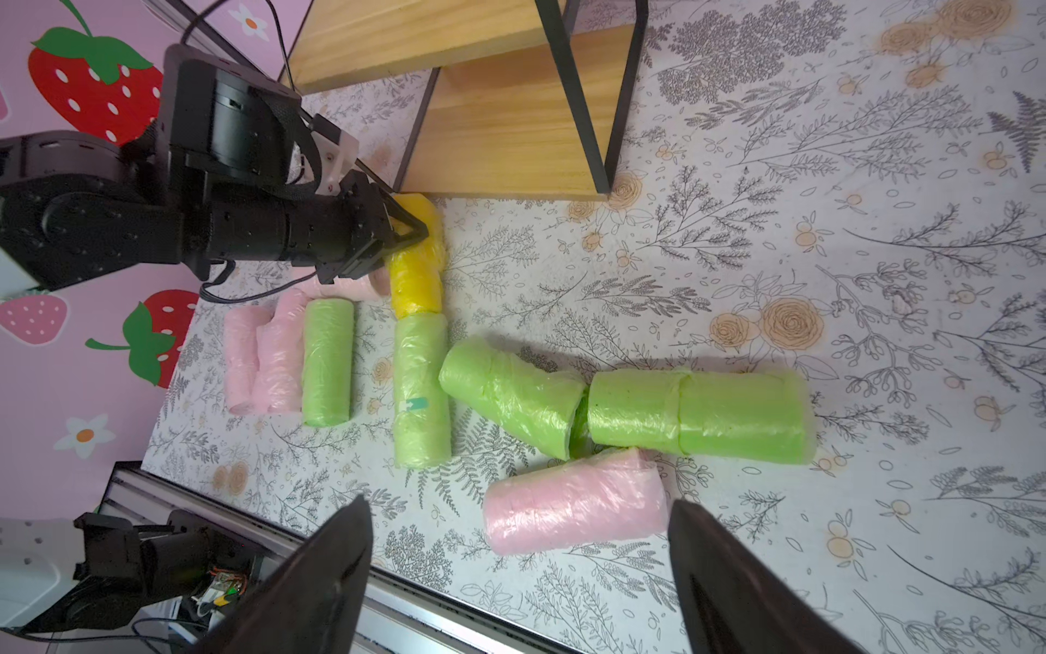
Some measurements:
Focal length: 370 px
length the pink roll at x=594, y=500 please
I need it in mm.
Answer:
137 mm.
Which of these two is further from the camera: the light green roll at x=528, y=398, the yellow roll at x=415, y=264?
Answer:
The yellow roll.
